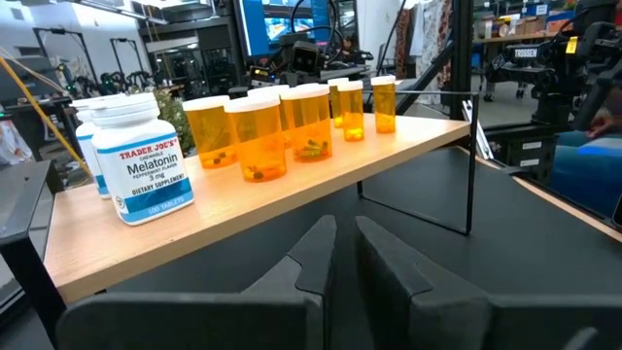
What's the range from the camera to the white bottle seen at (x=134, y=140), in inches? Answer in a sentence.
The distance between the lens and the white bottle seen at (x=134, y=140) is 8 inches.
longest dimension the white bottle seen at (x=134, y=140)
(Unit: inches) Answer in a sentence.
The real-world length of the white bottle seen at (x=134, y=140) comes to approximately 3 inches.
